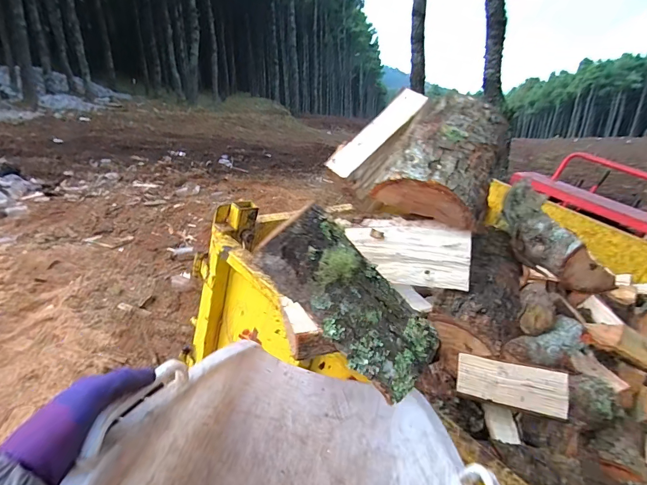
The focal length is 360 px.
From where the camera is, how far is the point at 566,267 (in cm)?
48.1

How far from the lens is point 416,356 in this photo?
16.14 inches

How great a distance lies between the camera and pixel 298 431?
1.712 feet

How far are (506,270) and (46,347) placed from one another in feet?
6.671

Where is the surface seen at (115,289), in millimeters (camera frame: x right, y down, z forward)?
(-1255, 283, 2204)

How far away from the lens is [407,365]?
0.394m

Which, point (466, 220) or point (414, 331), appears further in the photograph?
point (466, 220)

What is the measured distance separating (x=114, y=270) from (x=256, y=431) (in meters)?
2.206

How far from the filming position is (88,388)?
0.328 metres

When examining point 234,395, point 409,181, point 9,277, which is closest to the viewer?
point 409,181

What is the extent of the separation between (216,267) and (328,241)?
55.2 cm

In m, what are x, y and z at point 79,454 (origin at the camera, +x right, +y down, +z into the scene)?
(-0.206, 0.179, 0.308)

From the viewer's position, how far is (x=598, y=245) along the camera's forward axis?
6.052 ft

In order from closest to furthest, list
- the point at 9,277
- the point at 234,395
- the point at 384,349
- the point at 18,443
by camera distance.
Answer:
the point at 18,443, the point at 384,349, the point at 234,395, the point at 9,277

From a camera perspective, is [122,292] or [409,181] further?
[122,292]

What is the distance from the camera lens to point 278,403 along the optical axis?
0.544m

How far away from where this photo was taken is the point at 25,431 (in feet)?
0.951

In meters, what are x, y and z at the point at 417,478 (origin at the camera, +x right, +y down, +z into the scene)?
(0.120, 0.303, 0.468)

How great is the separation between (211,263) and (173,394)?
481 millimetres

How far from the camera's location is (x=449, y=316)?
0.521 metres

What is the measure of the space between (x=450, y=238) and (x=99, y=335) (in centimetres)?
197.4

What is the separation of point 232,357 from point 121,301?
1.923 metres

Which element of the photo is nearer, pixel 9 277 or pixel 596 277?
pixel 596 277
